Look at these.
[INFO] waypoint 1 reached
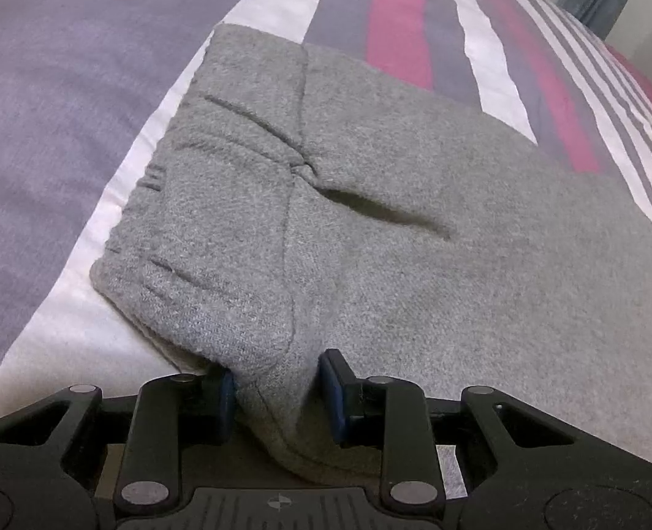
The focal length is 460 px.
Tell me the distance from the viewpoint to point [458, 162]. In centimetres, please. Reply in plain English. From the viewpoint of this photo, point [458, 162] is 23.4 cm away.
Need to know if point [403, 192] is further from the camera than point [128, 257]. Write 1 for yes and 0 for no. 1
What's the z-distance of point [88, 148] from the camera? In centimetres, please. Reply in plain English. In camera coordinates, point [88, 148] has a depth of 15.9 cm.
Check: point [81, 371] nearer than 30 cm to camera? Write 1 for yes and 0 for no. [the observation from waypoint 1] 1
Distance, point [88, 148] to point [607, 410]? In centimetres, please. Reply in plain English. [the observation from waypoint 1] The distance of point [88, 148] from point [607, 410] is about 25.8 cm.
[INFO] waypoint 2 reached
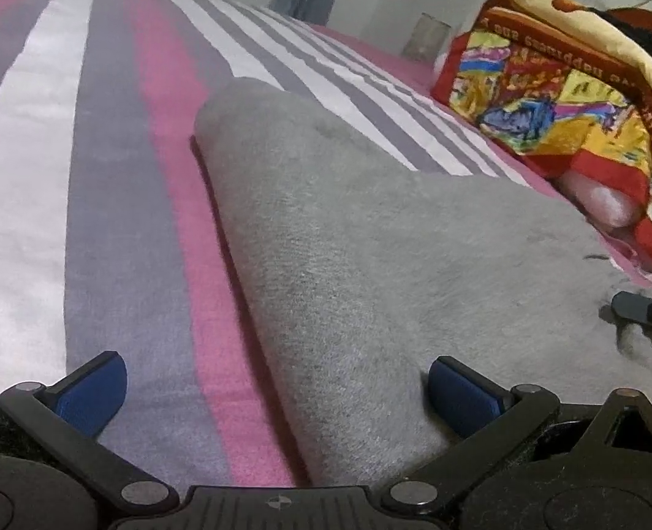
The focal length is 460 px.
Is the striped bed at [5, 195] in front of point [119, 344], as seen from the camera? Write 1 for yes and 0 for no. 0
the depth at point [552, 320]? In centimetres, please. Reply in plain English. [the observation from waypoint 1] The camera sees point [552, 320] at a depth of 20.2 cm.
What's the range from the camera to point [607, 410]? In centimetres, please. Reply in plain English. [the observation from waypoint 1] The range from the camera to point [607, 410] is 18.6 cm.
